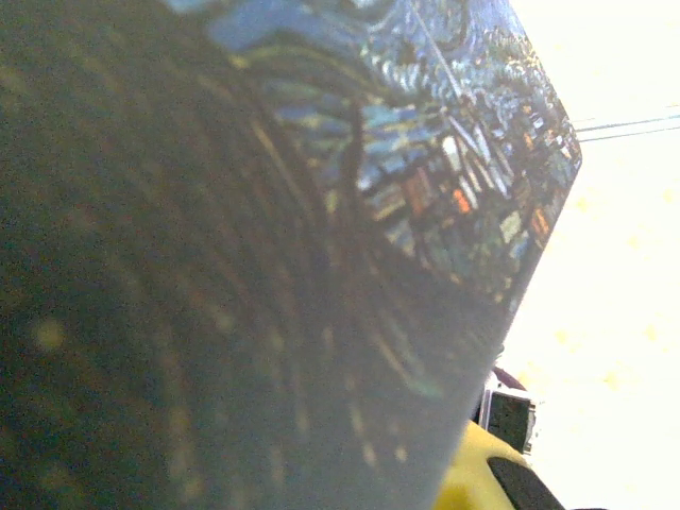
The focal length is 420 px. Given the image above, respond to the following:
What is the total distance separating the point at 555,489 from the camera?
0.61 meters

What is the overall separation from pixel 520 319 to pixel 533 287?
59mm

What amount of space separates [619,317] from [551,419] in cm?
19.0

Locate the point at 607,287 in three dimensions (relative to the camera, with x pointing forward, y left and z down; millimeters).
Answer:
(657, -432, 50)

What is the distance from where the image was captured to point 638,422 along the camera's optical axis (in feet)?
1.97

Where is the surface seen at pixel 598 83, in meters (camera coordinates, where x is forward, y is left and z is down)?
(0.617, -0.393, -0.257)

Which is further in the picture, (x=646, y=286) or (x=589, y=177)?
(x=589, y=177)

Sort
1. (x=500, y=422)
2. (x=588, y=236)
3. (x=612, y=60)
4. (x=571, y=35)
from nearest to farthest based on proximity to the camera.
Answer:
(x=500, y=422) < (x=571, y=35) < (x=612, y=60) < (x=588, y=236)

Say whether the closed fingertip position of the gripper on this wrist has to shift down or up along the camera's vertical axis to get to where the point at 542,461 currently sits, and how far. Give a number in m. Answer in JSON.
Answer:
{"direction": "down", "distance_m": 0.275}

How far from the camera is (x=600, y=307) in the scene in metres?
0.65

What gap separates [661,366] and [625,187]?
0.28 metres

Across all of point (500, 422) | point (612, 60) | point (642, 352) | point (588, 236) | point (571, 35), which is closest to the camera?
point (500, 422)

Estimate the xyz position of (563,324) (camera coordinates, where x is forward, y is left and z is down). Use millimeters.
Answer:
(663, -366, 110)

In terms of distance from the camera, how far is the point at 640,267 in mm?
650

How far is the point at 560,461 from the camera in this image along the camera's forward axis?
618 mm

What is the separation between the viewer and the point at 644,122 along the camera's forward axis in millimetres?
675

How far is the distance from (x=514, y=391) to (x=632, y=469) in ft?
1.92

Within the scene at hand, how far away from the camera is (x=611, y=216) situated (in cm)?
68.0

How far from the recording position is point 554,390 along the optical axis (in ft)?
2.11

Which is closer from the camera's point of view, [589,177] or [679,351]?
[679,351]

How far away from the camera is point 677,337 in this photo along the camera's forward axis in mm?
613

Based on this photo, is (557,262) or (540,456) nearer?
(540,456)

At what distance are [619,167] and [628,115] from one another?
0.08m

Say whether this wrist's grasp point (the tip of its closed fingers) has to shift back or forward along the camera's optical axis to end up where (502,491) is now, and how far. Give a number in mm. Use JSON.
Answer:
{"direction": "back", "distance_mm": 38}

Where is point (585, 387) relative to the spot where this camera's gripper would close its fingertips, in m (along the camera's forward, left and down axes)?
(0.539, -0.383, 0.166)

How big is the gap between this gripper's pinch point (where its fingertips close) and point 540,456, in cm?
67.3

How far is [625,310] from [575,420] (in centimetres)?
18.6
